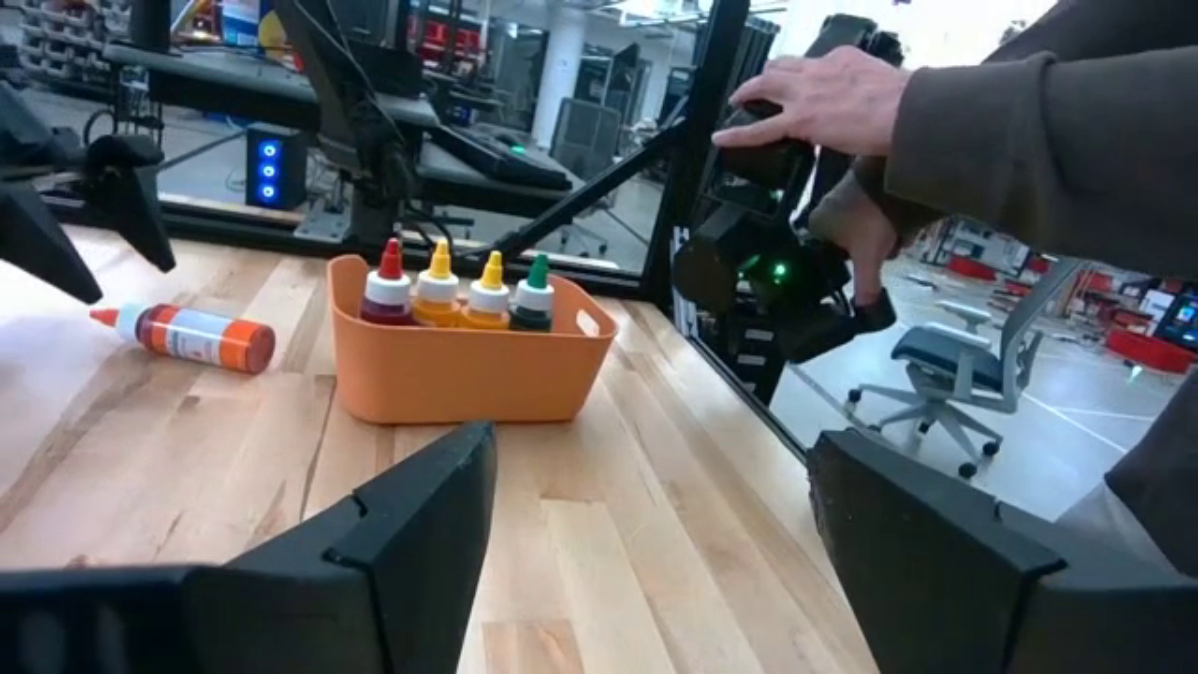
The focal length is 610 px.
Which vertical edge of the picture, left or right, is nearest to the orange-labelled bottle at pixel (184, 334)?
left
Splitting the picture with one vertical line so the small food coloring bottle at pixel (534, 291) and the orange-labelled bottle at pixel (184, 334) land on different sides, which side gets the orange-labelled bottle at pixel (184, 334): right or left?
left
